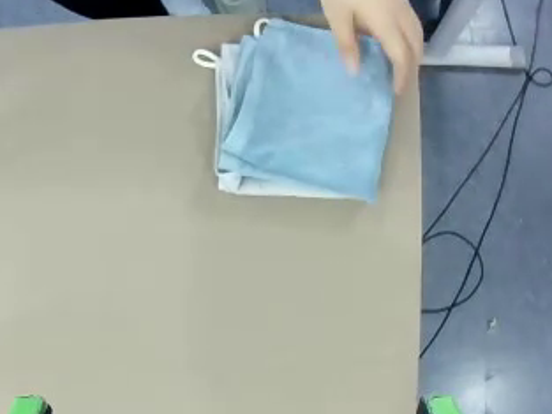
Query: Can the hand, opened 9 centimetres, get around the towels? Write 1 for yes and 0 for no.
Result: 0
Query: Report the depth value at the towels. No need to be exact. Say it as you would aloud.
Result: Seventy centimetres.
